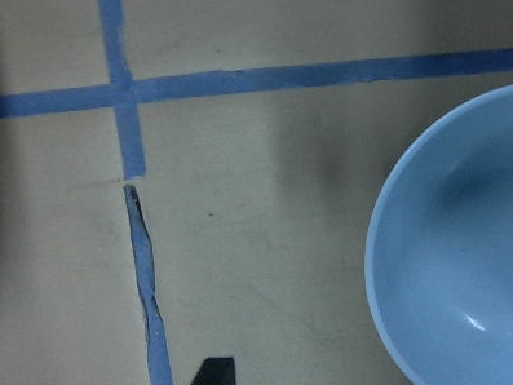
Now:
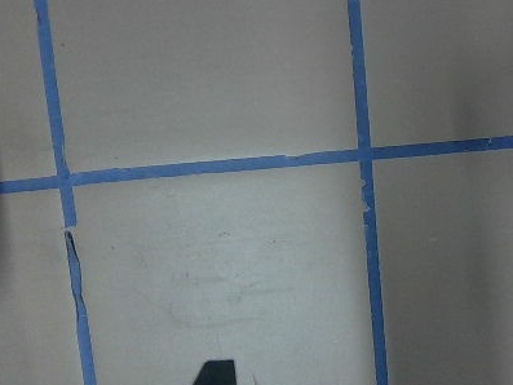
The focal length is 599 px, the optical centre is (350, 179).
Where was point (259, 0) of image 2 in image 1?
out of view
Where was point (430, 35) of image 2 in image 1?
out of view
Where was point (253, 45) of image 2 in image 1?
out of view
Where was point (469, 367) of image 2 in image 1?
out of view
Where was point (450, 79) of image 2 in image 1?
out of view
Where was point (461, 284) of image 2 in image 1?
out of view
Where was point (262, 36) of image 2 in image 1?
out of view
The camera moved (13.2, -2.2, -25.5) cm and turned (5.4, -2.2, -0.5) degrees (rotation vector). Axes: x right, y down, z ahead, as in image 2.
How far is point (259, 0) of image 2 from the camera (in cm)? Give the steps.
Match in image 1: out of view, so can't triangulate
Depth by eye ≈ 47.5 cm
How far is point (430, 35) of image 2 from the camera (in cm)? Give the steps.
Match in image 1: out of view, so can't triangulate
Depth by eye ≈ 47.9 cm
